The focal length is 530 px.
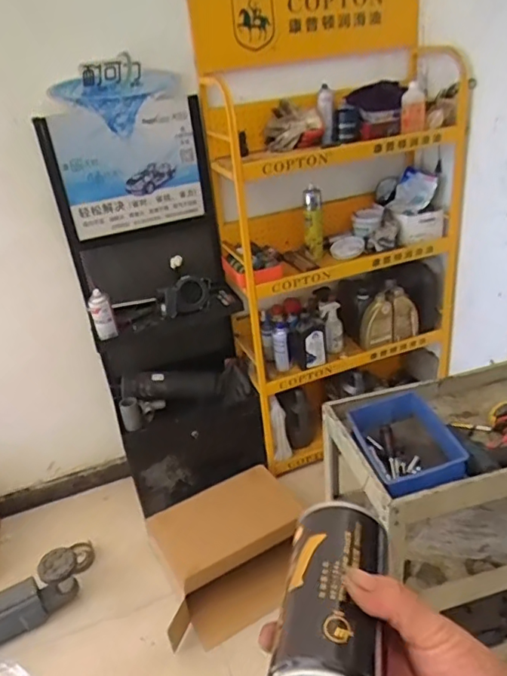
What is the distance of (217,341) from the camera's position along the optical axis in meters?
2.00

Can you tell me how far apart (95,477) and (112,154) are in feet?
4.19

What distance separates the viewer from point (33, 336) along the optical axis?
6.057 ft

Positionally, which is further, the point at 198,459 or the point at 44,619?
the point at 198,459

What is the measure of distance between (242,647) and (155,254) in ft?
4.17

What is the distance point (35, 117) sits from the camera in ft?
5.03

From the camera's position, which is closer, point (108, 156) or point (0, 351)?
point (108, 156)

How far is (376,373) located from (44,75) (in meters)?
1.81

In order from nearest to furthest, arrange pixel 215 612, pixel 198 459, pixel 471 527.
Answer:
pixel 471 527
pixel 215 612
pixel 198 459

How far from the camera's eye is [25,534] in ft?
6.75

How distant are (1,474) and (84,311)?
30.56 inches

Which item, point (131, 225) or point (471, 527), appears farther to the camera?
point (131, 225)

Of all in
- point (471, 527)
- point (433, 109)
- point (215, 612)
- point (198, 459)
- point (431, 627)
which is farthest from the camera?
point (198, 459)

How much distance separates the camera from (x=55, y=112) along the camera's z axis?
5.075 feet

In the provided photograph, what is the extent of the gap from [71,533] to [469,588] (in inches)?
60.89

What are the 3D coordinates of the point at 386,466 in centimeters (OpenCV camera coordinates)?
(28.4, 27.4, 113.9)

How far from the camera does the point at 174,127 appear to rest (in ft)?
5.53

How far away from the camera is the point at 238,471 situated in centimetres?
209.2

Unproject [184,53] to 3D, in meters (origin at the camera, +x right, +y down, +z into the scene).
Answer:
(-0.211, -0.870, 1.632)

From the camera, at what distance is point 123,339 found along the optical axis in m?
1.84

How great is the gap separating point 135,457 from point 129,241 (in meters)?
0.78

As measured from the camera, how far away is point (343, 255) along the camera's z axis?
6.566 feet

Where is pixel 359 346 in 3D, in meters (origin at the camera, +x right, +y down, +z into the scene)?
(0.425, 0.035, 2.141)
